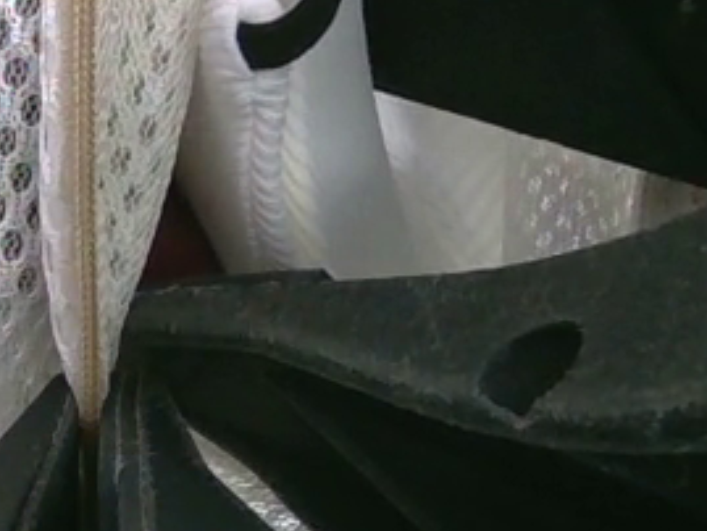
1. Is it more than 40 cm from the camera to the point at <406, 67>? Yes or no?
No
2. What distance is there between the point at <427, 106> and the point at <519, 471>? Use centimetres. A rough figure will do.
8 cm
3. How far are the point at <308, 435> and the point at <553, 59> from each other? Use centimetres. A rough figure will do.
7 cm
